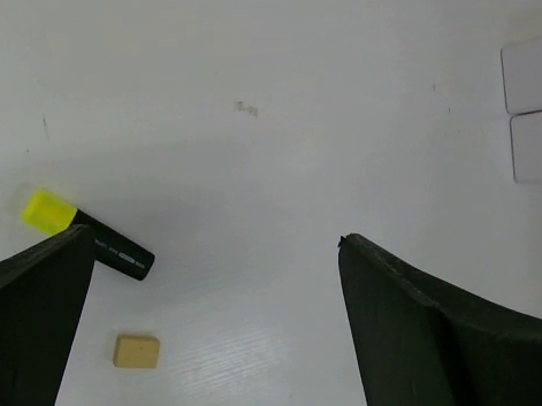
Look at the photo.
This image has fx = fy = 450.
1. Estimate the straight-line distance from the gripper tips to the yellow highlighter at (46,211). I need it in cm.
21.3
